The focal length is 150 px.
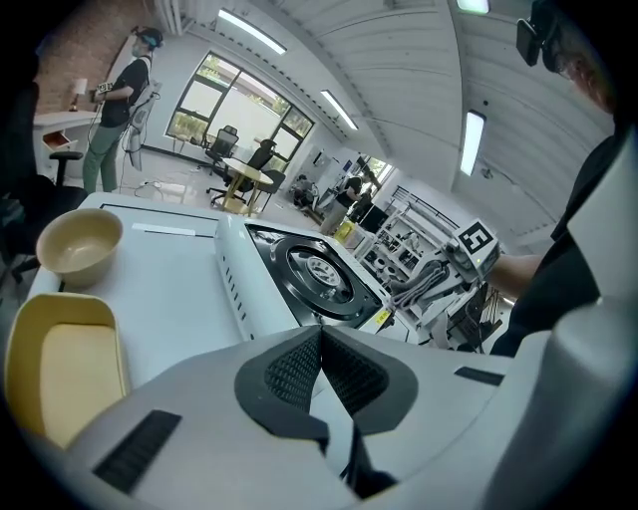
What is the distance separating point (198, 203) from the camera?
5.623 ft

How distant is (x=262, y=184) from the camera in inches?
89.02

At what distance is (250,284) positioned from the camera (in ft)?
0.555

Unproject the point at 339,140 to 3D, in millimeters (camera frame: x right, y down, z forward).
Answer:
(679, -3995, 4596)

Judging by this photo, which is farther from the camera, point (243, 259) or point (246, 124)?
point (246, 124)

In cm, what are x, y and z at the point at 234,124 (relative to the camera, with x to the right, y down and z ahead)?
(-225.9, -341.6, 290.9)

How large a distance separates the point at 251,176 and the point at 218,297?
1.470 m

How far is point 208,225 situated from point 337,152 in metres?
5.873

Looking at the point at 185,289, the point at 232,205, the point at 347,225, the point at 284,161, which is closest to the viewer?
the point at 185,289

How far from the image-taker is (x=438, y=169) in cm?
278.9

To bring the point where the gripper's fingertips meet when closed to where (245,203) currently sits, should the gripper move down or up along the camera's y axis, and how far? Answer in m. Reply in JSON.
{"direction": "up", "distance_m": 0.946}

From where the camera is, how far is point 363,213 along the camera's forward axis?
2865 millimetres

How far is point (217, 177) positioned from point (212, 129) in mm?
1531

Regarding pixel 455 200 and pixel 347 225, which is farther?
pixel 455 200

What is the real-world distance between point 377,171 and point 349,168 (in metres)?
1.058

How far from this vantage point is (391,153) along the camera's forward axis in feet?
12.242

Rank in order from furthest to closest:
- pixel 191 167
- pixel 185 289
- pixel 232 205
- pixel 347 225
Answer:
pixel 191 167
pixel 232 205
pixel 347 225
pixel 185 289

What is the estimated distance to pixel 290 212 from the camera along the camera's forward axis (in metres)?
3.793

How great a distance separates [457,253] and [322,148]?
5.538m

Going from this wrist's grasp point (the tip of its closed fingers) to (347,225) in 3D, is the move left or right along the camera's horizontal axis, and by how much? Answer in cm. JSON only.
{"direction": "right", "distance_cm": 9.2}

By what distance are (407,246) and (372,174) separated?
3.149 metres

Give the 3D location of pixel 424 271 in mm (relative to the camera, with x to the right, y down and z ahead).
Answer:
(209, 38, 266)

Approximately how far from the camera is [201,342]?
5.45 inches

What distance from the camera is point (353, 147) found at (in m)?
4.466

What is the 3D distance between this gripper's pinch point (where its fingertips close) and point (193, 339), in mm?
171

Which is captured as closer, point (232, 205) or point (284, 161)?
point (232, 205)

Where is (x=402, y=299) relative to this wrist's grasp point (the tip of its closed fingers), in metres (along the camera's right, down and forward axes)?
(0.149, 0.036, 0.150)
